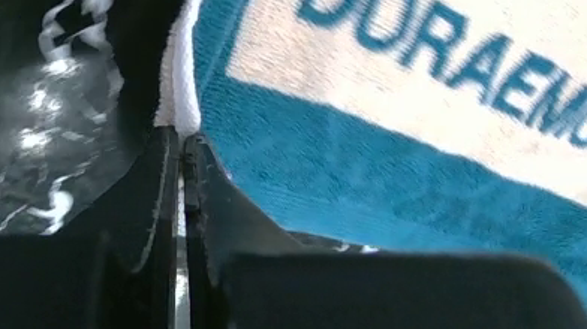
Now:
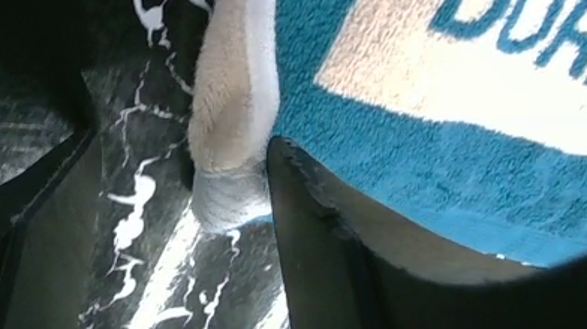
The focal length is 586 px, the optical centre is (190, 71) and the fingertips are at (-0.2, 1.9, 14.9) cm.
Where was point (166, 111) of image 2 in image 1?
[76, 134]
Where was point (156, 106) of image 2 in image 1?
[66, 129]
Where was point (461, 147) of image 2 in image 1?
[347, 135]
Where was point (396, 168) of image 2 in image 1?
[293, 153]
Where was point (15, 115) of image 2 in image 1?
out of view
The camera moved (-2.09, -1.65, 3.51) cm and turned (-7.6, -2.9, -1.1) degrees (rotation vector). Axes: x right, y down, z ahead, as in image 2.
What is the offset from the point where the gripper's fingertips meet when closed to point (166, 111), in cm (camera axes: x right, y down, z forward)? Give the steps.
Same point in image 1: (76, 134)
Lens distortion: small
Without the rotation = (76, 134) rotated by (7.6, 2.9, 1.1) degrees = (107, 54)
Parallax in x = 107 − 166 = -59 px
Pixels from centre = 107 − 190 = -83 px
Depth = (focal length × move right − pixels from centre × move ahead) / parallax = (586 × (-2.09) − (-83) × 3.51) / (-59) = (-1224.74 − (-291.33)) / (-59) = -933.41 / (-59) = 15.8 cm
Right of the camera = (x − centre x) × depth / focal length = (166 − 190) × 15.8 / 586 = -0.6 cm
Down from the camera = (y − centre y) × depth / focal length = (111 − 71) × 15.8 / 586 = 1.1 cm
From the fingertips = (right, down, depth) − fingertips = (-0.6, 1.1, 15.8) − (-0.2, 1.9, 14.9) = (-0.4, -0.8, 0.9) cm
Between the fingers? maybe
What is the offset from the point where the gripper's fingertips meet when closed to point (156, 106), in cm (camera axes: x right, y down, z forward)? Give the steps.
Same point in image 1: (66, 129)
Lens distortion: small
Without the rotation = (66, 129) rotated by (7.6, 2.9, 1.1) degrees = (97, 49)
Parallax in x = 97 − 156 = -59 px
Pixels from centre = 97 − 190 = -93 px
Depth = (focal length × move right − pixels from centre × move ahead) / parallax = (586 × (-2.09) − (-93) × 3.51) / (-59) = (-1224.74 − (-326.43)) / (-59) = -898.31 / (-59) = 15.2 cm
Right of the camera = (x − centre x) × depth / focal length = (156 − 190) × 15.2 / 586 = -0.9 cm
Down from the camera = (y − centre y) × depth / focal length = (106 − 71) × 15.2 / 586 = 0.9 cm
From the fingertips = (right, down, depth) − fingertips = (-0.9, 0.9, 15.2) − (-0.2, 1.9, 14.9) = (-0.7, -1.0, 0.3) cm
Between the fingers? maybe
